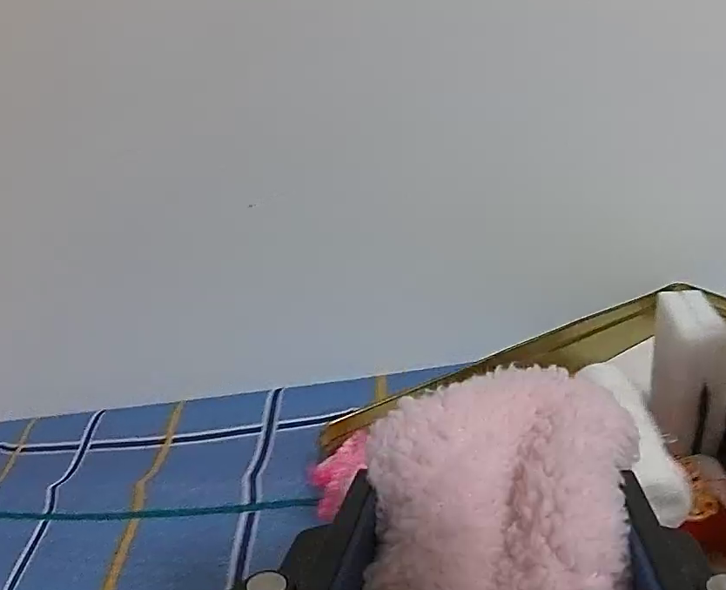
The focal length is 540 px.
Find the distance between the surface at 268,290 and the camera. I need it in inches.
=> 14.0 inches
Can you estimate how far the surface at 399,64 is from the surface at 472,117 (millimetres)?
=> 56 millimetres
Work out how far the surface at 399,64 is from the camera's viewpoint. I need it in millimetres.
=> 305 millimetres
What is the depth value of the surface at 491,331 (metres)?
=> 0.367 metres
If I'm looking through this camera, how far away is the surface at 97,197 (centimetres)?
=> 33.4 centimetres
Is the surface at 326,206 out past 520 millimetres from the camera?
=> no
